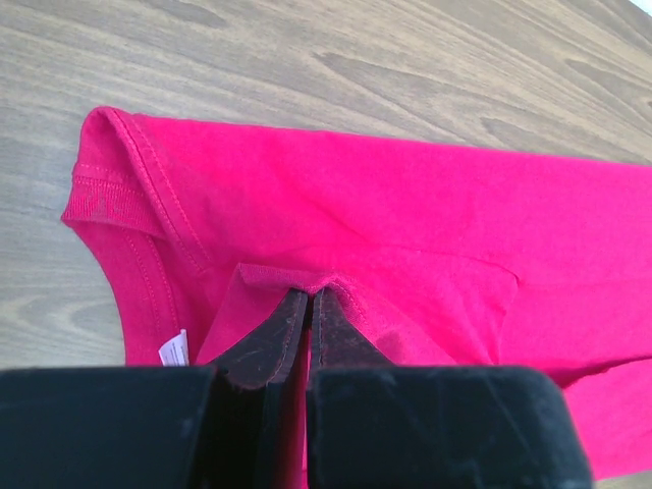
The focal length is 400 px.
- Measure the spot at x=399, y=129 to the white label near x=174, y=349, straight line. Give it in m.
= 0.180
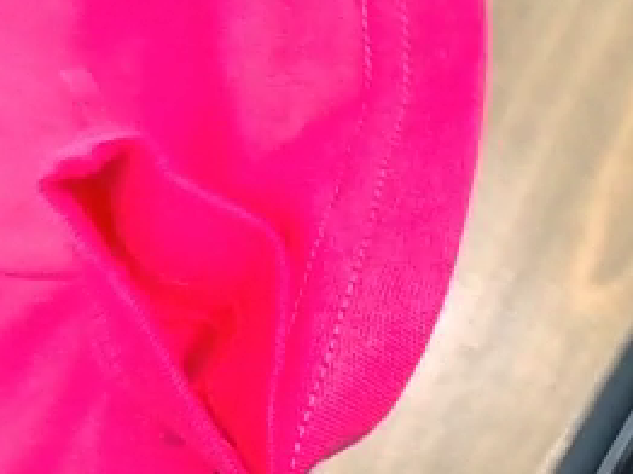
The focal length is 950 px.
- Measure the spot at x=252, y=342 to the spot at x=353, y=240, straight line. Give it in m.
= 0.021
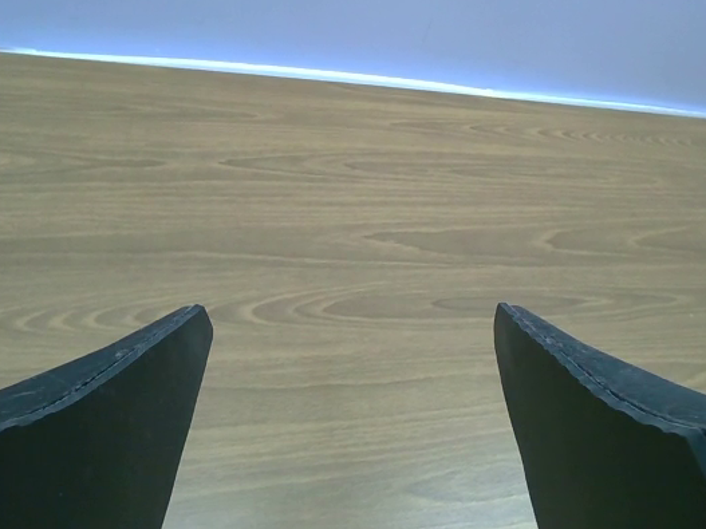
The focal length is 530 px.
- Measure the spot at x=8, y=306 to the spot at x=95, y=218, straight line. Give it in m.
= 0.095
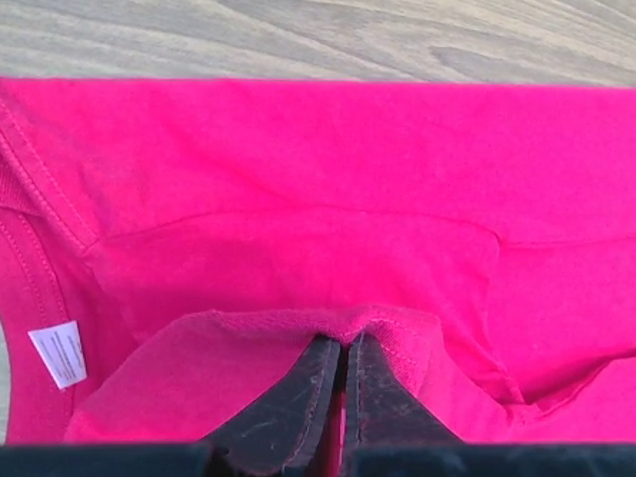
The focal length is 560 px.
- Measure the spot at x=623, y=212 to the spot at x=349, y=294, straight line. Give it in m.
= 0.189
